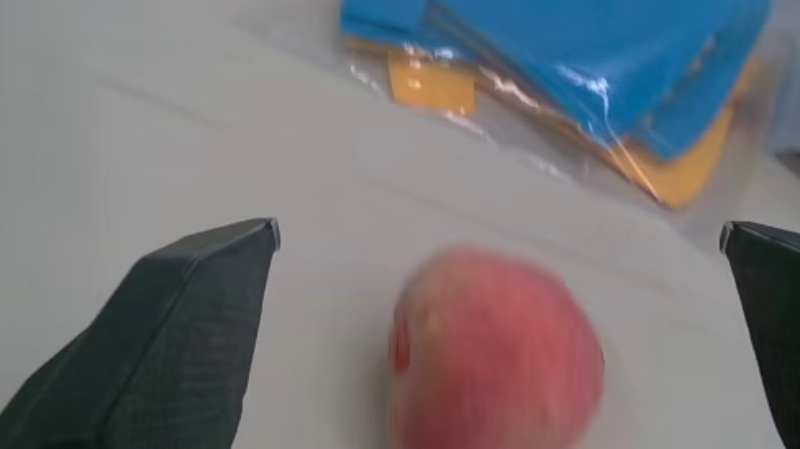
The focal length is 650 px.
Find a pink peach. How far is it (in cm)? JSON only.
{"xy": [499, 359], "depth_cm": 13.8}
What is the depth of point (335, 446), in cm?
15.8
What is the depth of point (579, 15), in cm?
26.9
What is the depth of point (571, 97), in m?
0.24
